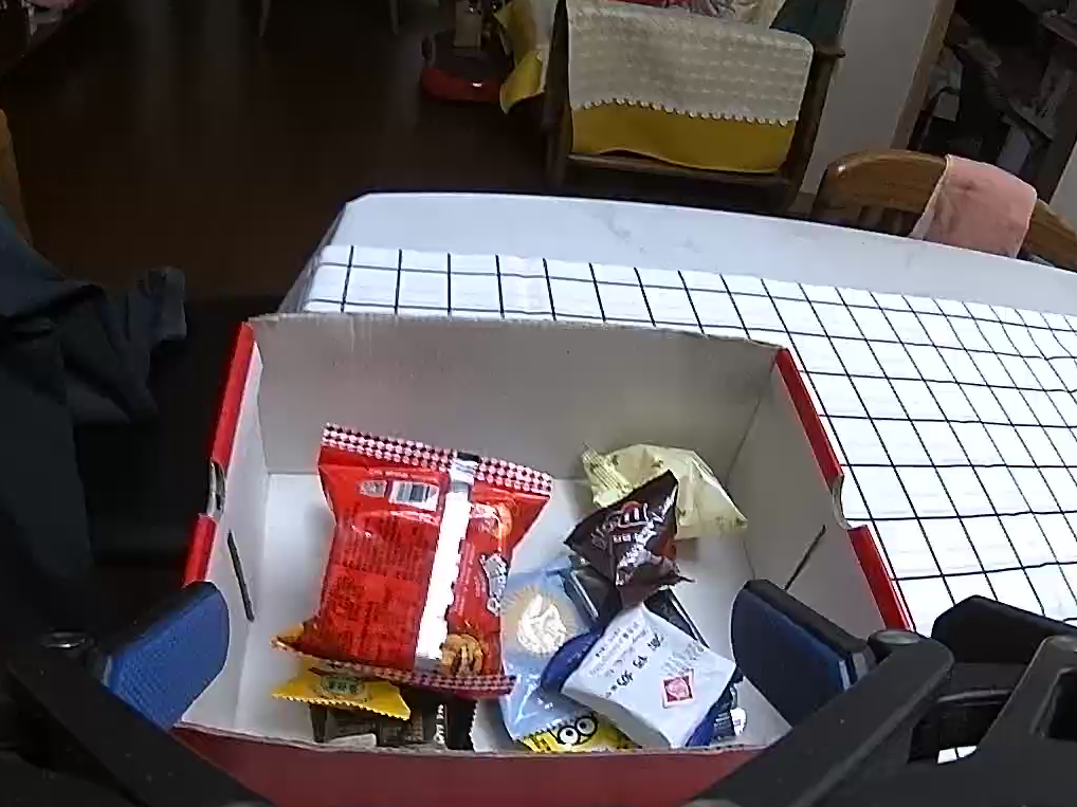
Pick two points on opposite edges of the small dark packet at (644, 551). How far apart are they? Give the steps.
Real size ~ 4.6 cm
Opposite edges: (616, 502), (664, 585)
Size in pixels = sqrt((664 - 616)**2 + (585 - 502)**2) = 96 px
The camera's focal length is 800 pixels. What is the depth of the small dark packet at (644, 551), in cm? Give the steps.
Distance from the camera = focal length * real size / size in pixels = 800 * 4.6 / 96 = 38.3 cm
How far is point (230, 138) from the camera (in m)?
2.318
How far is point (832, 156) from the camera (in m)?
2.213
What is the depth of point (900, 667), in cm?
8.1
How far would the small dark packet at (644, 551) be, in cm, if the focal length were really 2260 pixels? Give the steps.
Distance from the camera = focal length * real size / size in pixels = 2260 * 4.6 / 96 = 108.3 cm
